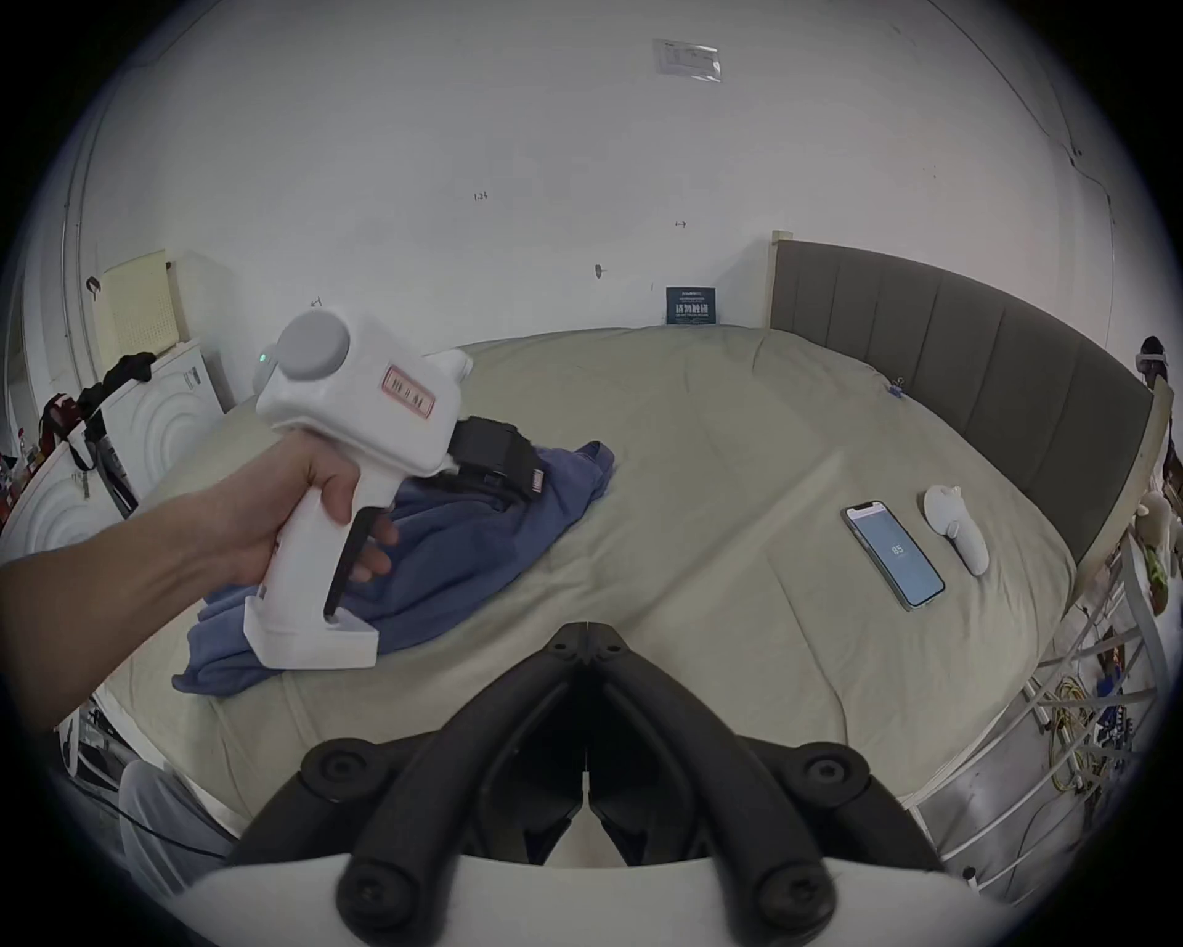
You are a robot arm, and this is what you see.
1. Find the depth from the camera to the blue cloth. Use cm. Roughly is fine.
roughly 26 cm
